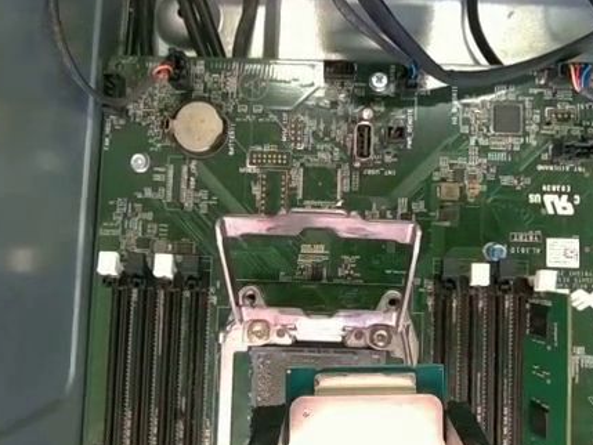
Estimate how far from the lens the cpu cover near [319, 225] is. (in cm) 22 cm
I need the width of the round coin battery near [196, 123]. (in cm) 2 cm
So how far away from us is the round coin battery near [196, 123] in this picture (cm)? 21 cm
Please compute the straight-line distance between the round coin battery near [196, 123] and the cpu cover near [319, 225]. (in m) 0.06 m
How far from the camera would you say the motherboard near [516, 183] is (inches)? 9 in
